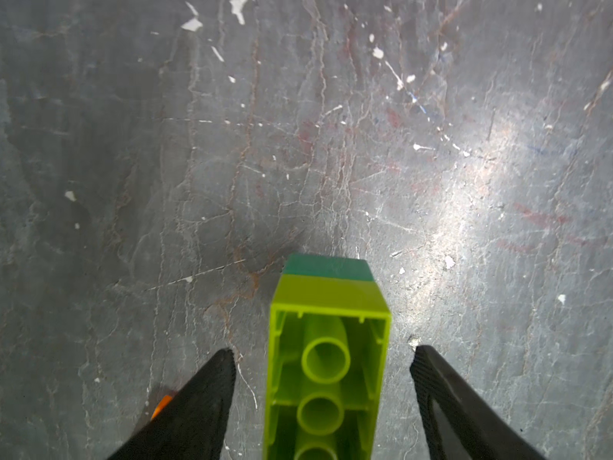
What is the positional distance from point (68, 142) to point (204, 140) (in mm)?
74

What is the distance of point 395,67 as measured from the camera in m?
0.123

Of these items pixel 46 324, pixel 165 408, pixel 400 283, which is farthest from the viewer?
pixel 46 324

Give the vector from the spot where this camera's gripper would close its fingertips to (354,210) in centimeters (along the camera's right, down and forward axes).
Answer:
(2.0, -5.7, 4.4)

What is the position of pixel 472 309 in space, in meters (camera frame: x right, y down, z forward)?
(0.099, 0.044, 0.148)

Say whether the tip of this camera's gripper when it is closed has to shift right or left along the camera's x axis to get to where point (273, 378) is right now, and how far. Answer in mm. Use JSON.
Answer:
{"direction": "left", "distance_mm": 17}

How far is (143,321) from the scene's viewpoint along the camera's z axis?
167mm

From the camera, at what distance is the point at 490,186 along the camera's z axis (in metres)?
0.132

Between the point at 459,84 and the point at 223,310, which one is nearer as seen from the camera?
the point at 459,84

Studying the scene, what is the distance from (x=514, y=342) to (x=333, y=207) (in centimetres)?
13.5

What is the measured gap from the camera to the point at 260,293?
6.16 inches

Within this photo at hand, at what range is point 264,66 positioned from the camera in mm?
129

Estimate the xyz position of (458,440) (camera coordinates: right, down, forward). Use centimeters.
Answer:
(4.3, 5.6, 7.2)

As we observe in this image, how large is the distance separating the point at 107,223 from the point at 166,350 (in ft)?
0.262

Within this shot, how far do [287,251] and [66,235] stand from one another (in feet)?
0.418

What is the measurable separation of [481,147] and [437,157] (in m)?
0.023

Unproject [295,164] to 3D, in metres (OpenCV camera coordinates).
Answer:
(-0.006, -0.033, 0.138)

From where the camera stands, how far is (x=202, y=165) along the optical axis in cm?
14.2

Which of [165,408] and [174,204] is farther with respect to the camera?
[174,204]

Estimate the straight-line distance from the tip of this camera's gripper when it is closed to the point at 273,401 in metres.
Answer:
0.026

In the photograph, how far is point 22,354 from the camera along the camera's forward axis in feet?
0.587

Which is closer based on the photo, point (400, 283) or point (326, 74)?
point (326, 74)

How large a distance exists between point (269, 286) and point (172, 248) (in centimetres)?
5.9

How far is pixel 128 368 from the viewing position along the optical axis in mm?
175

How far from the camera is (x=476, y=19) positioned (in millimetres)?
115

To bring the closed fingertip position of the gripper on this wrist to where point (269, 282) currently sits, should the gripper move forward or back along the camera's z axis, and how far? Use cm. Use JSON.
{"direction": "forward", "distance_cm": 5.8}

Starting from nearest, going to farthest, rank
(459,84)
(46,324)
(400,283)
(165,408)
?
1. (165,408)
2. (459,84)
3. (400,283)
4. (46,324)
